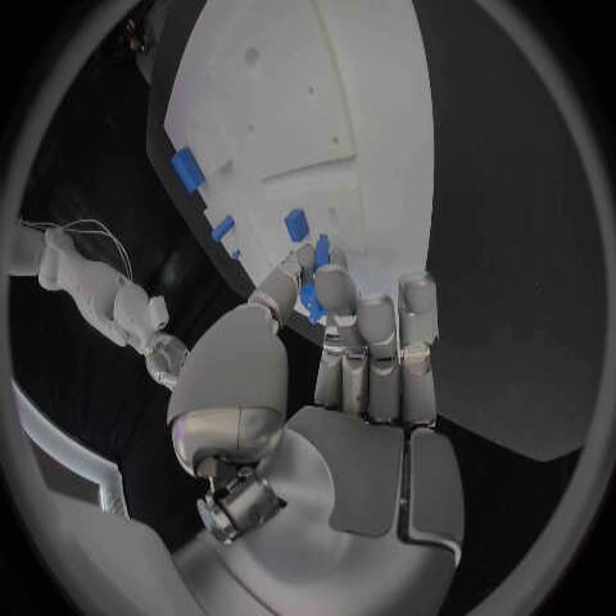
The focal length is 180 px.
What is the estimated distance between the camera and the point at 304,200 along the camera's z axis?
0.492ft

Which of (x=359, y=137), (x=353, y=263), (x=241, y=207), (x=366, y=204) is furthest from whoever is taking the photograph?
(x=241, y=207)

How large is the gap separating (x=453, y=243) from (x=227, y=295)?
1.013 metres

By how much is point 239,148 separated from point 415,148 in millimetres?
173

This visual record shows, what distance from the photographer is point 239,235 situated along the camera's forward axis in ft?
0.941

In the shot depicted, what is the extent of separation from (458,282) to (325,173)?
137 millimetres

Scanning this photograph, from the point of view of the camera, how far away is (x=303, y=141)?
109 millimetres

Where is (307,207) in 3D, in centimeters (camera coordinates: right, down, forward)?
(-0.2, -7.7, 15.3)

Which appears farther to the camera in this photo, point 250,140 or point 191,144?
point 191,144

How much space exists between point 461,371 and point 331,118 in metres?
0.268

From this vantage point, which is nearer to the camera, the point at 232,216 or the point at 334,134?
the point at 334,134

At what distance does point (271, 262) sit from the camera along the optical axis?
0.971 ft

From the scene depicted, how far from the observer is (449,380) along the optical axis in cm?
20.2

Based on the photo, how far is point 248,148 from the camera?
0.468ft

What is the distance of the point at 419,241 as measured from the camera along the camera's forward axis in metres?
0.117

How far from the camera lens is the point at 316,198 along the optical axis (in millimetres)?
140

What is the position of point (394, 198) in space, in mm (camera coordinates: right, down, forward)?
(62, -65, 108)

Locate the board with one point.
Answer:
(322, 91)
